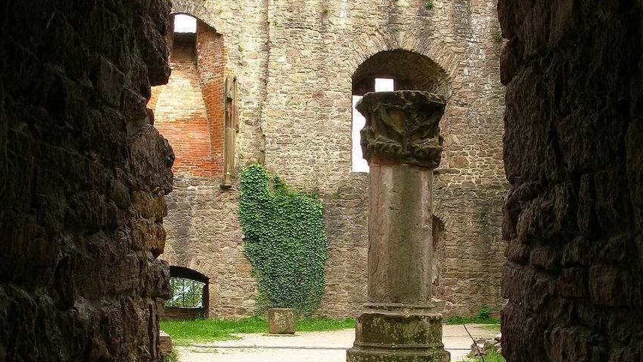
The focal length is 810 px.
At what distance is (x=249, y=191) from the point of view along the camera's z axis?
765 inches

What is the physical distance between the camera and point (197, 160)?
20.0 meters

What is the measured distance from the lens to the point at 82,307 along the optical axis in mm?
3349

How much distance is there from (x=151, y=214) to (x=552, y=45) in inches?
90.3

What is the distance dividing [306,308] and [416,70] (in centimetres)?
694

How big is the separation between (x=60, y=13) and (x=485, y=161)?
59.9 ft

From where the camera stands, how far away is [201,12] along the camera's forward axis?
19.8 meters

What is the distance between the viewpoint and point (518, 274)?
152 inches

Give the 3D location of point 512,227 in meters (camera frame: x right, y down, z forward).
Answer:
(0.96, 0.23, 4.03)

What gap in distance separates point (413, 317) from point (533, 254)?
6.07 m

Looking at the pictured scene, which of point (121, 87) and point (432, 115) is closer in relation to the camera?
point (121, 87)

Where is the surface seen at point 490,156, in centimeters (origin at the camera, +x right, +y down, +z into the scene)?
(433, -63, 2068)

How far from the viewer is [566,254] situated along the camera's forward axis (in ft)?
10.7

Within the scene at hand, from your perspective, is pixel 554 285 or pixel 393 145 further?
pixel 393 145

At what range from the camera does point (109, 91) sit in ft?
12.3

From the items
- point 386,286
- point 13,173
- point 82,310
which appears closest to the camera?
point 13,173

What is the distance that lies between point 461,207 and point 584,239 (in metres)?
17.4

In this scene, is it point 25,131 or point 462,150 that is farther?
point 462,150

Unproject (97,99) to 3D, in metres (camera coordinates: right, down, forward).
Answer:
(-0.98, -0.36, 3.62)

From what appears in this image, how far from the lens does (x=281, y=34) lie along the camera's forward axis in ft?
65.8

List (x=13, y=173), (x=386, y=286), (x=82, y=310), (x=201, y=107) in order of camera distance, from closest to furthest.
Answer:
(x=13, y=173)
(x=82, y=310)
(x=386, y=286)
(x=201, y=107)

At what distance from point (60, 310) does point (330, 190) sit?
16852 millimetres

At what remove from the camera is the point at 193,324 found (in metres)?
17.4
